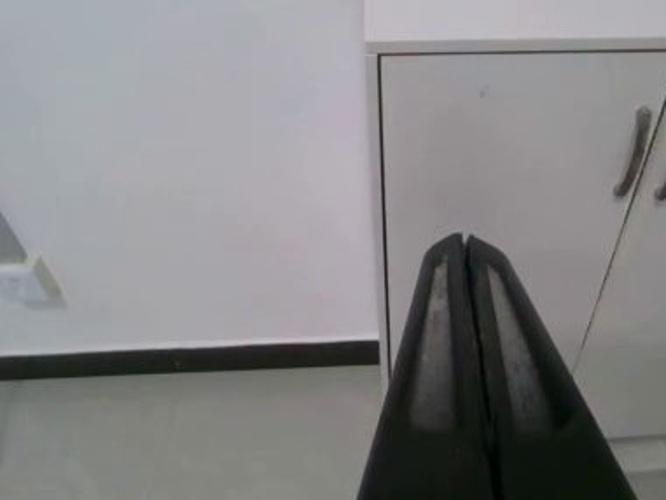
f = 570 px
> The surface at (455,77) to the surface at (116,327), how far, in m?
Estimated: 0.759 m.
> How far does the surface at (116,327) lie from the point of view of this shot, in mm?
About 970 mm from the camera.
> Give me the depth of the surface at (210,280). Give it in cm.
Around 89.3 cm.
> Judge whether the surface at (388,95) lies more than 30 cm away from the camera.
Yes
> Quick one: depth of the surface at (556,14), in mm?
Close to 396 mm.
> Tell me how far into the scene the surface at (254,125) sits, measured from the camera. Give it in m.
0.713 m or so.
